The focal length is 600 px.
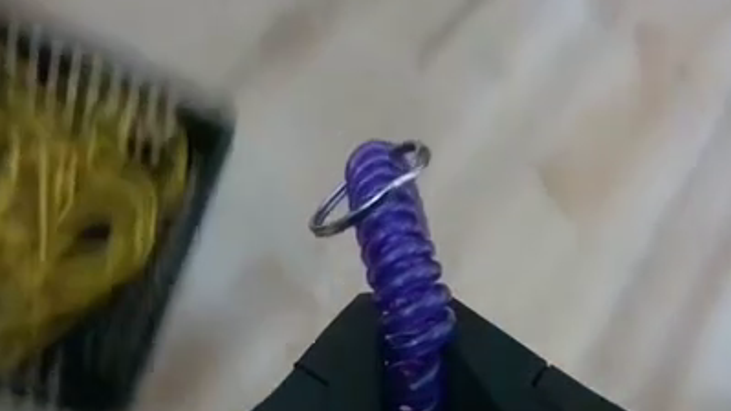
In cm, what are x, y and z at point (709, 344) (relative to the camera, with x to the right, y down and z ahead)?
(21.7, 8.7, 37.7)

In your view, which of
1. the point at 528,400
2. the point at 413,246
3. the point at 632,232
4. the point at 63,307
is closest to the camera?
the point at 528,400

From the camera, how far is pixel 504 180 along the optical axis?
0.33m

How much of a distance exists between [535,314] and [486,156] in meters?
0.09

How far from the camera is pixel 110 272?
0.669ft

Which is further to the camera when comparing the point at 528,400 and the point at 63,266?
the point at 63,266

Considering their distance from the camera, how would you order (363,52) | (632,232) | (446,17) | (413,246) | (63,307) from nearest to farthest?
(413,246) < (63,307) < (363,52) < (446,17) < (632,232)

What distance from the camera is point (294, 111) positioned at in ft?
0.91

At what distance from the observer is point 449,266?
0.988 feet

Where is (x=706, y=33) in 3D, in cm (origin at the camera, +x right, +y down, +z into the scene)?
(24.4, -12.3, 42.9)

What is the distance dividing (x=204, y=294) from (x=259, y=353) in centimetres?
3.4

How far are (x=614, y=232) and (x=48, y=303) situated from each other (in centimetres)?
30.1

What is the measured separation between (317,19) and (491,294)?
165 mm

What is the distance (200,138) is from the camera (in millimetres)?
214

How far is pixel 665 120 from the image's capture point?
393mm

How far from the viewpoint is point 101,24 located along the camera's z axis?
0.24m

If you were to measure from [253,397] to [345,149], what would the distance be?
0.12 metres

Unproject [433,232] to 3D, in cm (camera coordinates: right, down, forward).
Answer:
(3.4, 1.3, 30.0)

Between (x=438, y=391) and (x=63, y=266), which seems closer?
(x=438, y=391)

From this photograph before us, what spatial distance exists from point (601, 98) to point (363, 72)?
0.16 m

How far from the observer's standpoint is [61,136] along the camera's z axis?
0.20 m

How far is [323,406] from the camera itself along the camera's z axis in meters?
0.06

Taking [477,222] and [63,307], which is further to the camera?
[477,222]
